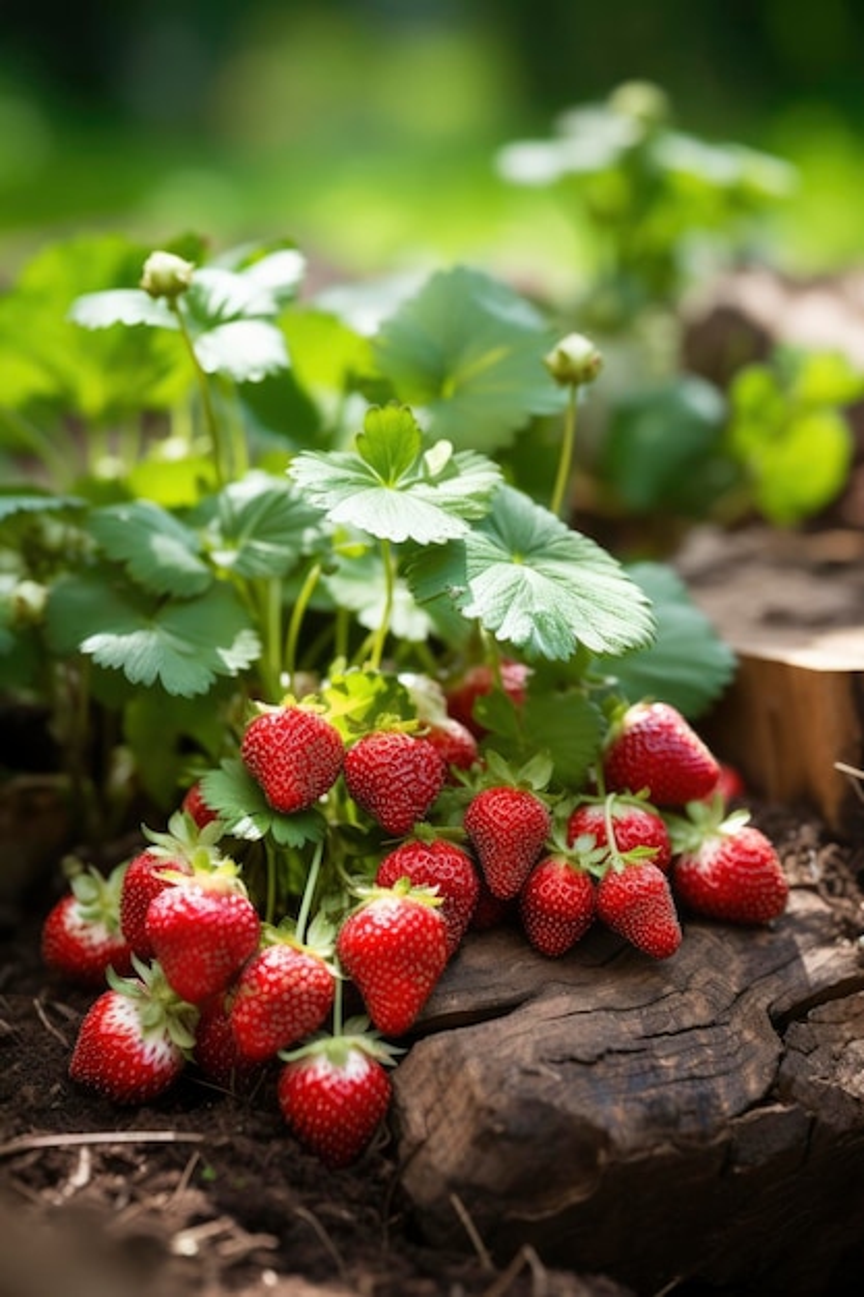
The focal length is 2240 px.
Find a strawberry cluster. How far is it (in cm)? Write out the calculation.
Position in the image: (386, 894)
Edge pixels: (81, 1024), (728, 775)
Size in pixels = sqrt((728 - 81)^2 + (1024 - 775)^2) = 693 px
Real size: about 18.1 cm
Distance = focal length * real size / size in pixels = 2240 * 18.1 / 693 = 58.5 cm
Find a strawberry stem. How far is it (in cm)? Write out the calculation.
Position in the image: (309, 891)
Edge pixels: (299, 939), (322, 840)
Size in pixels = sqrt((322 - 299)^2 + (939 - 840)^2) = 102 px
Real size: about 2.6 cm
Distance = focal length * real size / size in pixels = 2240 * 2.6 / 102 = 57.1 cm
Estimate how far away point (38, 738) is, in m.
0.763
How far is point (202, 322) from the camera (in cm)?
66.6
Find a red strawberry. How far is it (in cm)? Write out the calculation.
Position in the image: (394, 954)
Edge pixels: (390, 1034), (400, 879)
Size in pixels = sqrt((400 - 390)^2 + (1034 - 879)^2) = 155 px
Real size: about 3.9 cm
Distance = focal length * real size / size in pixels = 2240 * 3.9 / 155 = 56.4 cm
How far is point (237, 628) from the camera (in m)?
0.638
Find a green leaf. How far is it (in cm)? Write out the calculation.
Position in the image: (535, 583)
Edge pixels: (419, 554), (651, 624)
Size in pixels = sqrt((651 - 419)^2 + (624 - 554)^2) = 242 px
Real size: about 6.4 cm
Distance = focal length * real size / size in pixels = 2240 * 6.4 / 242 = 59.2 cm
